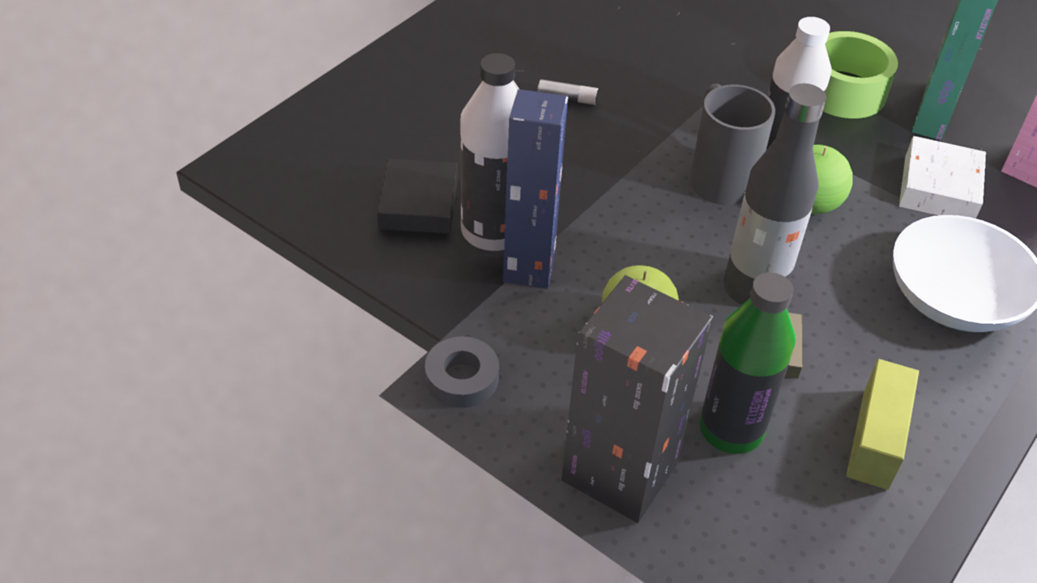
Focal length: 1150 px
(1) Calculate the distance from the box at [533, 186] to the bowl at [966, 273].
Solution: 0.446m
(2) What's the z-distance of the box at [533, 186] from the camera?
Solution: 1.002m
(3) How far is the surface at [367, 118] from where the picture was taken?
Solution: 1.256m
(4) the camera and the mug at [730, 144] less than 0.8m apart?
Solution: no
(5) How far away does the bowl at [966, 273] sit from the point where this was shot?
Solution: 1.123m
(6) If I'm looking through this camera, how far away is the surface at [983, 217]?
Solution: 1.184m
